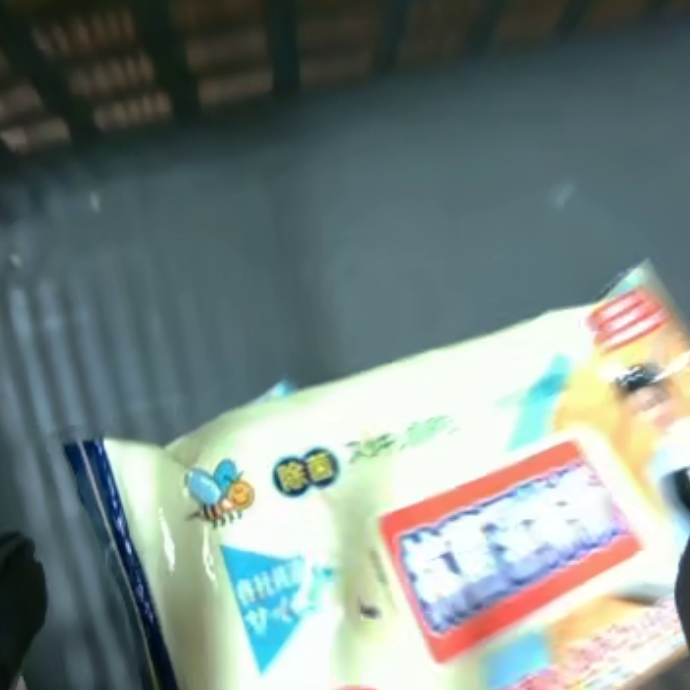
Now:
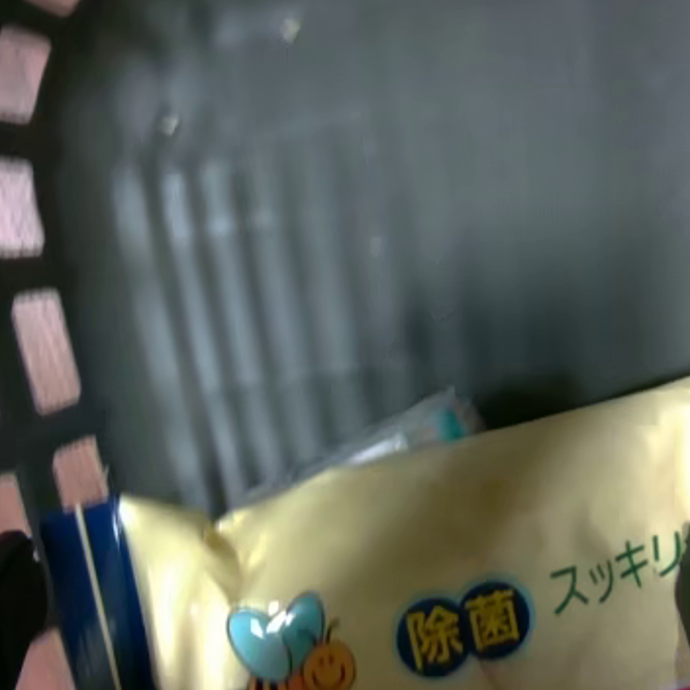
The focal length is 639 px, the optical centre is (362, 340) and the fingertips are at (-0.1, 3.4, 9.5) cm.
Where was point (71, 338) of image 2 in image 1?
out of view
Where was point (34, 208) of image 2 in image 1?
out of view
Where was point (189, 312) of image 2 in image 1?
[30, 380]
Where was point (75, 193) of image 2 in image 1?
out of view
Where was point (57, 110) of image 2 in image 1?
out of view
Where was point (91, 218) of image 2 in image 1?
out of view
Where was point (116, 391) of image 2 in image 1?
out of view
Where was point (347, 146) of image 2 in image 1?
[135, 267]
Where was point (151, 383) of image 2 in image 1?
[3, 429]
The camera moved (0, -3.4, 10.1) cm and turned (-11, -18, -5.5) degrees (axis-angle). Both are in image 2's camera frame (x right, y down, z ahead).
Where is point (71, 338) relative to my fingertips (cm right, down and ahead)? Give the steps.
Same point in image 1: out of view, so can't triangulate
Estimated depth ~ 14.9 cm
Right of the camera = (x - centre x) * depth / focal length = (71 - 362) * 14.9 / 639 = -6.8 cm
Down from the camera = (y - centre y) * depth / focal length = (338 - 340) * 14.9 / 639 = 0.0 cm
From the fingertips = (right, down, depth) - fingertips = (-6.8, 0.0, 14.9) - (-0.1, 3.4, 9.5) = (-6.7, -3.4, 5.4) cm
Would the fingertips close on that exact spot? no
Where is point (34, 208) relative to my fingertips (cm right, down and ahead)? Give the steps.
Same point in image 1: out of view, so can't triangulate
Estimated depth ~ 14.2 cm
Right of the camera = (x - centre x) * depth / focal length = (34 - 362) * 14.2 / 639 = -7.3 cm
Down from the camera = (y - centre y) * depth / focal length = (208 - 340) * 14.2 / 639 = -2.9 cm
From the fingertips = (right, down, depth) - fingertips = (-7.3, -2.9, 14.2) - (-0.1, 3.4, 9.5) = (-7.2, -6.3, 4.7) cm
Would the fingertips close on that exact spot? no
